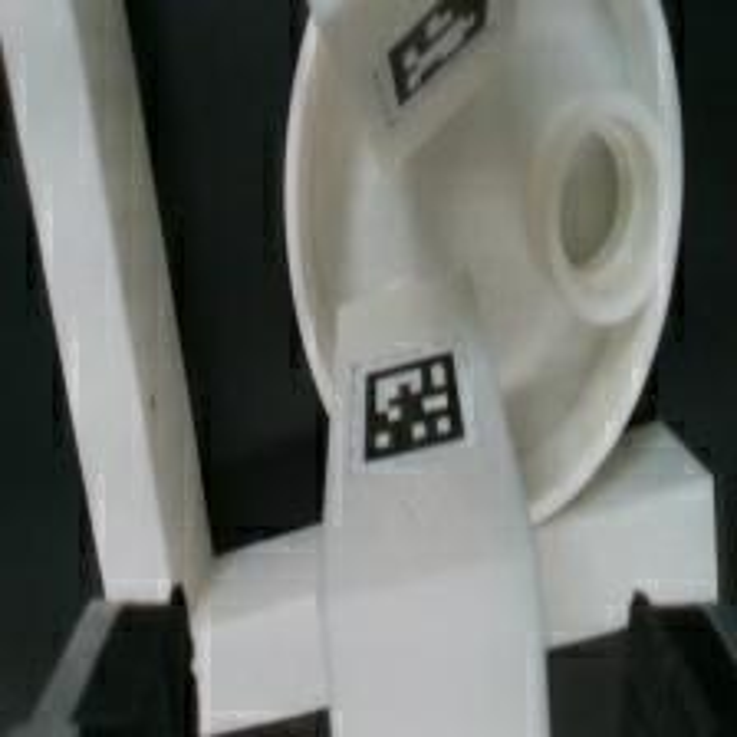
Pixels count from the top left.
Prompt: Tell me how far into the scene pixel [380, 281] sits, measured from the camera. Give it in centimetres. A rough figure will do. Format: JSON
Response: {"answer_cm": 16}

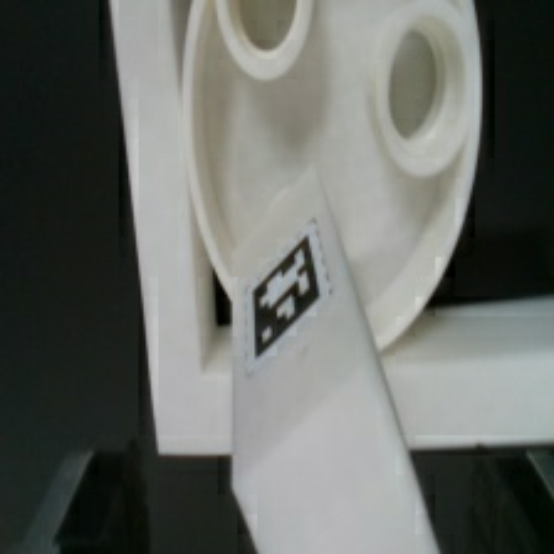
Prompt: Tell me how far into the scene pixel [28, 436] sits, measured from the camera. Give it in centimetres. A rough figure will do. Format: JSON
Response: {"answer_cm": 19}

